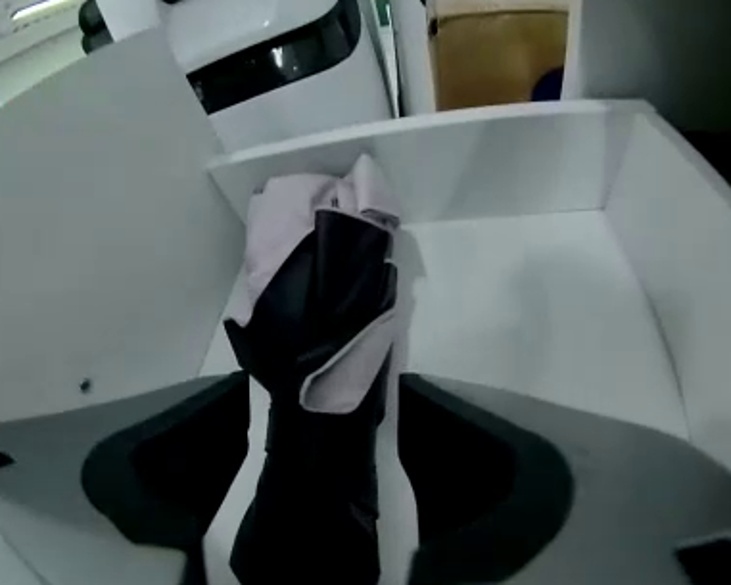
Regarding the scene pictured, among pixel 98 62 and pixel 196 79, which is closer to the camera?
pixel 98 62

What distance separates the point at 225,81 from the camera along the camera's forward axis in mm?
435

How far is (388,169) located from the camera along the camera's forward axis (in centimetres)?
17.4

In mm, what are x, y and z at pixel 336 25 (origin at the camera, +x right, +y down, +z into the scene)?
(-36, -512, 414)

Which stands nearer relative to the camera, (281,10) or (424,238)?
(424,238)

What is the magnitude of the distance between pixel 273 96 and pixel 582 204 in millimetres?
561

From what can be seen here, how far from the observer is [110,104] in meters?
0.099

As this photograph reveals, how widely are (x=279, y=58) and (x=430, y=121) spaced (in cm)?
48.6

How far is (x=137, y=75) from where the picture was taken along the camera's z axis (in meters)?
0.109

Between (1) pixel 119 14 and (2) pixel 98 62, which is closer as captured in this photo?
(2) pixel 98 62

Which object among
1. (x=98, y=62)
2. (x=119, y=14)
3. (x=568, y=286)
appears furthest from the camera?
(x=119, y=14)

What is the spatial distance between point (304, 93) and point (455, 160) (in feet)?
1.611

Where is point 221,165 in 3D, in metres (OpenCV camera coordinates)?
(-0.099, -0.086, 0.170)

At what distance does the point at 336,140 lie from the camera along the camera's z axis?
157 mm

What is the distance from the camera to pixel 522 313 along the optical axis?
6.86 inches

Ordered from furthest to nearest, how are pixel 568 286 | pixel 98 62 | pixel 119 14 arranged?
pixel 119 14, pixel 568 286, pixel 98 62

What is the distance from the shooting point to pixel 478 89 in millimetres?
243

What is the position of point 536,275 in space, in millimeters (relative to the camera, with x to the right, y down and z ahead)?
(112, -8, 183)

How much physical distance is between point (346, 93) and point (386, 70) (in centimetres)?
19.4

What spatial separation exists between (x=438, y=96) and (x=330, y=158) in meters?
0.185

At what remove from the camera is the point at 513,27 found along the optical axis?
0.180 m

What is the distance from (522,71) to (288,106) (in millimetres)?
466

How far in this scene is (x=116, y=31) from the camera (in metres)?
0.295
